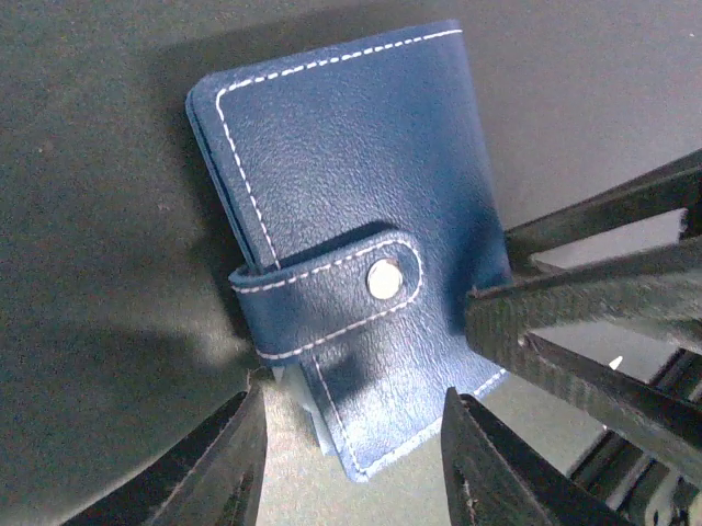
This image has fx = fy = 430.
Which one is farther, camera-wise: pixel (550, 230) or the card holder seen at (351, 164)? Given pixel (550, 230) and the card holder seen at (351, 164), the farther one from the lens is pixel (550, 230).
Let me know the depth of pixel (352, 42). The distance between the lens and pixel (352, 42) is 9.3 centimeters.
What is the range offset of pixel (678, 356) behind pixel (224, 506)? Seen from the camera, pixel (678, 356) lies further off than pixel (224, 506) by about 18.0 centimeters.
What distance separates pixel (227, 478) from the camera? Pixel (227, 478) is at a depth of 7.1 centimeters.
